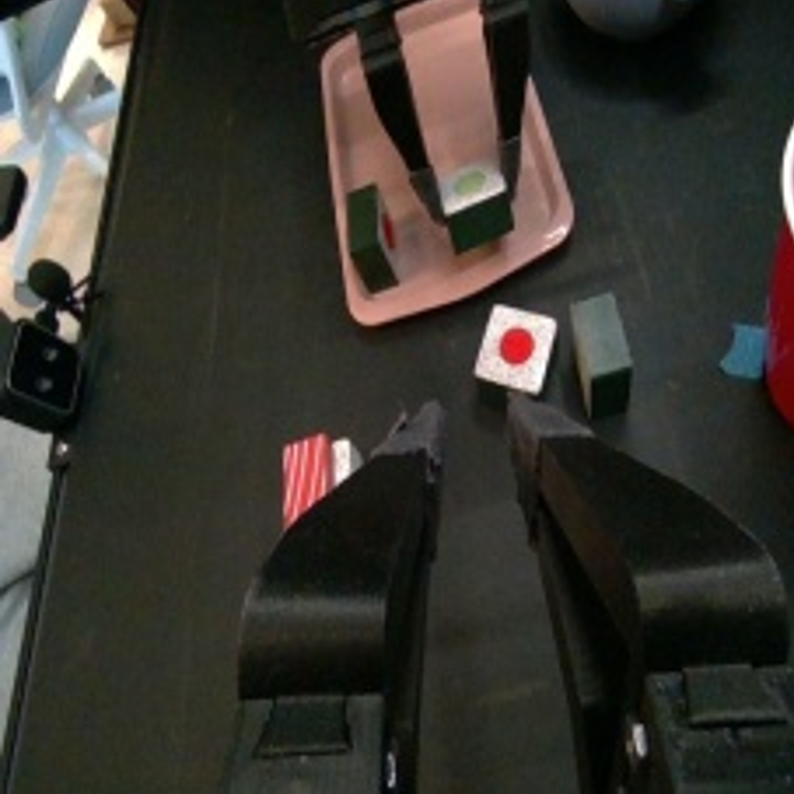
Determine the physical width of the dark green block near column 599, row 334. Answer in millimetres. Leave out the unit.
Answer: 24
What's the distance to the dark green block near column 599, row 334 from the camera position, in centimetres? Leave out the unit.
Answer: 28.2
